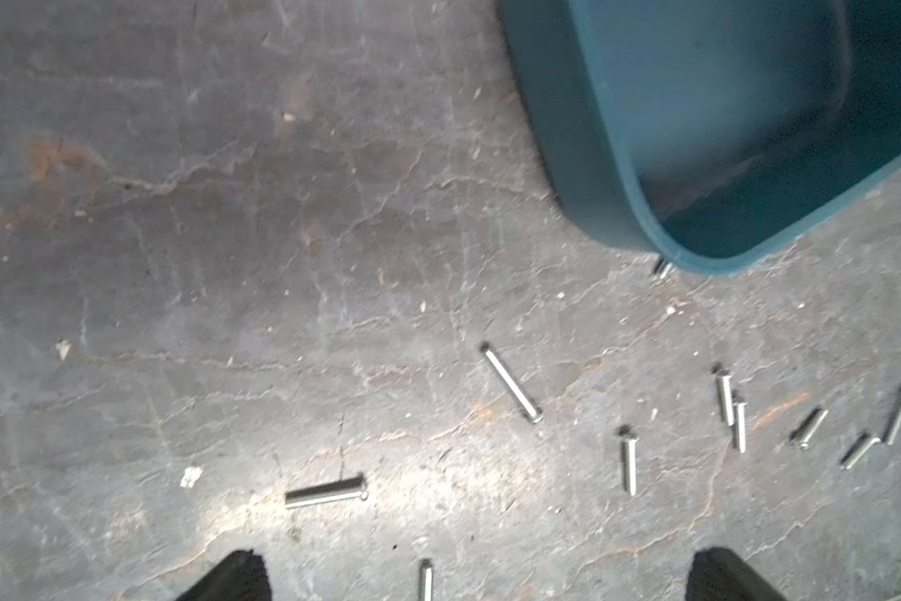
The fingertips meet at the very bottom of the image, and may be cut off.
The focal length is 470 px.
### What forward distance along the tool axis separates the fingertips from the screw at x=866, y=442? Report lengths in m. A rough figure will do. Return JSON.
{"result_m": 0.19}

### Horizontal alignment with the screw at x=866, y=442 requires moving which way, left or right? Return JSON.
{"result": "right"}

